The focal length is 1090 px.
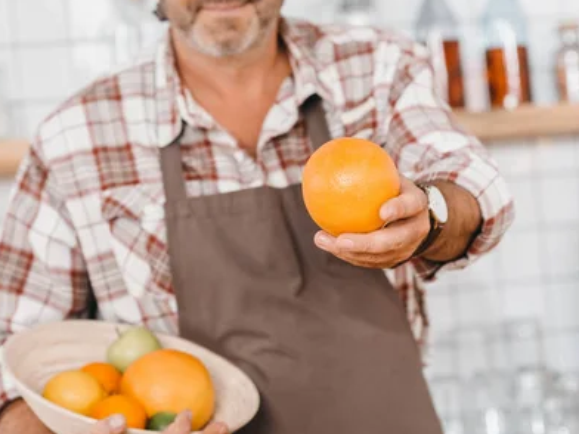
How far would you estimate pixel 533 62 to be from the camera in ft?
7.90

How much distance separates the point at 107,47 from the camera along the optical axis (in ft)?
7.27

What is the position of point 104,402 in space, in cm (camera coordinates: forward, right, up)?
(105, -18, -18)

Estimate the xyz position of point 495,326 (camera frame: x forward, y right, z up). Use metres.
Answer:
(2.35, 0.44, -0.24)

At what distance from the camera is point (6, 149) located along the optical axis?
194 centimetres

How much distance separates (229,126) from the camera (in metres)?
1.40

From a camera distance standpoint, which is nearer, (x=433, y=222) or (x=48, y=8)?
(x=433, y=222)

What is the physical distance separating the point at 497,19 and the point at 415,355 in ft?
3.87

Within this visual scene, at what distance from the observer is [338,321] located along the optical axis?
4.22ft

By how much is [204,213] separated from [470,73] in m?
1.10

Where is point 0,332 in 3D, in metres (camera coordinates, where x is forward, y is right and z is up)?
(1.33, -0.36, -0.14)

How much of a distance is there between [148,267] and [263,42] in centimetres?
32

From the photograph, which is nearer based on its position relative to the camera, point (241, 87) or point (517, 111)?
point (241, 87)

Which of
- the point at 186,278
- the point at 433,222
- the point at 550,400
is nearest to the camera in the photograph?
the point at 433,222

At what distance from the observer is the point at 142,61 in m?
1.43

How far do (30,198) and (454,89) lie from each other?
108cm

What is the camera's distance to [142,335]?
120 centimetres

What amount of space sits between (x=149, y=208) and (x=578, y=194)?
1.35m

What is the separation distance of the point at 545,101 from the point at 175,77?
4.05ft

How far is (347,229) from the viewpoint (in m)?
0.99

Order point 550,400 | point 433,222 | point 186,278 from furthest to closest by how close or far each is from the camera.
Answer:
1. point 550,400
2. point 186,278
3. point 433,222

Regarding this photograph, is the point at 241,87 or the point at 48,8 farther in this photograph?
the point at 48,8

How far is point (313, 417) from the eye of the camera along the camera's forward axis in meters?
1.25
